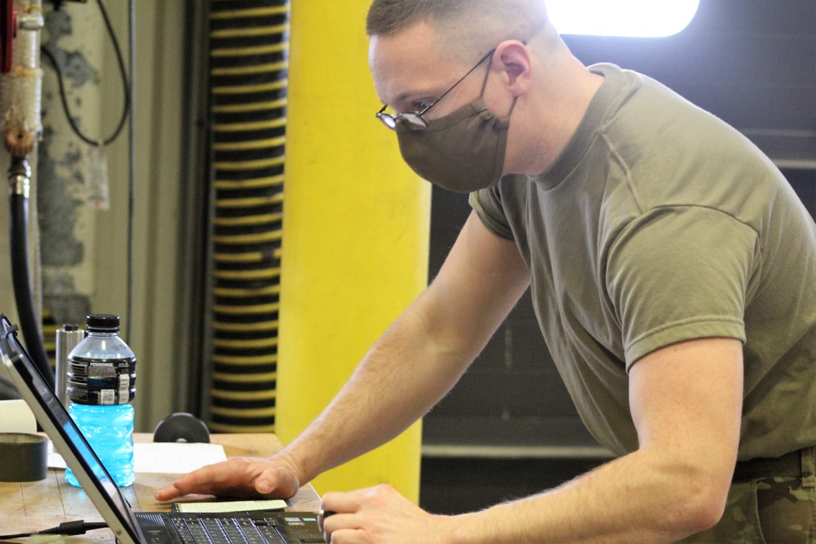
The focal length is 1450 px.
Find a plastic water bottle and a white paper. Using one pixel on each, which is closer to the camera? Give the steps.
Plastic water bottle: pixel (104, 395), depth ≈ 175.5 cm
White paper: pixel (164, 457), depth ≈ 196.5 cm
Compare the depths: 175.5 < 196.5
Closer: plastic water bottle
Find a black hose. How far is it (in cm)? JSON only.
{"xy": [25, 286], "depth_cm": 228.8}
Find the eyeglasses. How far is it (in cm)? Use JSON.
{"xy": [418, 116], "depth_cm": 172.5}
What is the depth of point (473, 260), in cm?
195.8
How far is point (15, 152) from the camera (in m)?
2.305
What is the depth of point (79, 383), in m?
1.763
